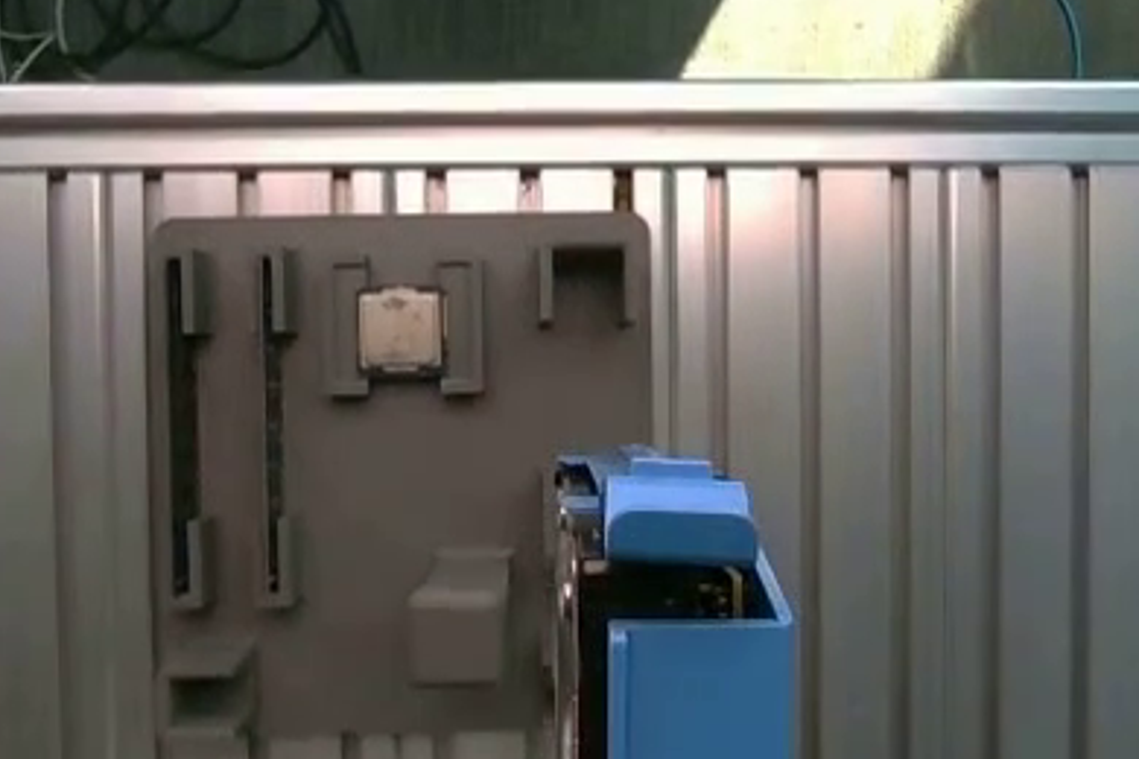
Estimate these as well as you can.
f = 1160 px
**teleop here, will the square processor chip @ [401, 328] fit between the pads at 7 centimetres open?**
yep

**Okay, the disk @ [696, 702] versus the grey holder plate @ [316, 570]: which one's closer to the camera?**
the disk

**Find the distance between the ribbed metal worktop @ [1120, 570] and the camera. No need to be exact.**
50 centimetres

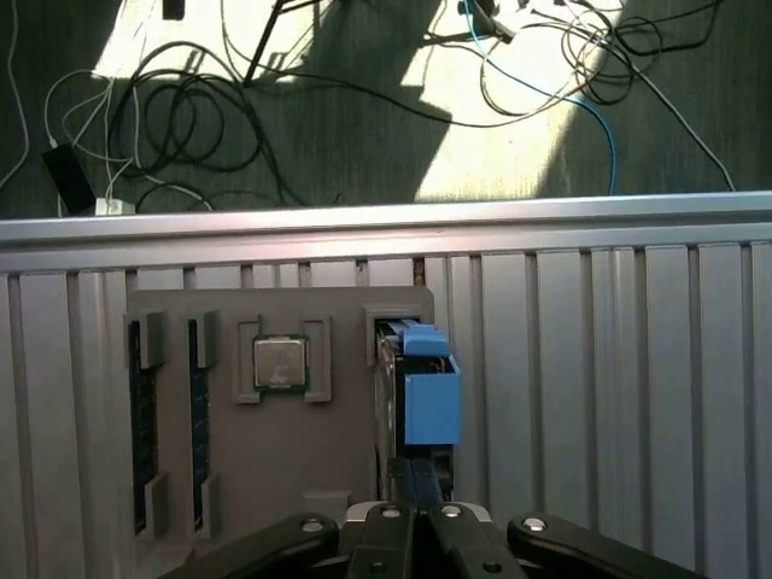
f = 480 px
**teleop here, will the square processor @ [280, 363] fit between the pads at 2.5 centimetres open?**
nope

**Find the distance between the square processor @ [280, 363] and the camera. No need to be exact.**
31 centimetres

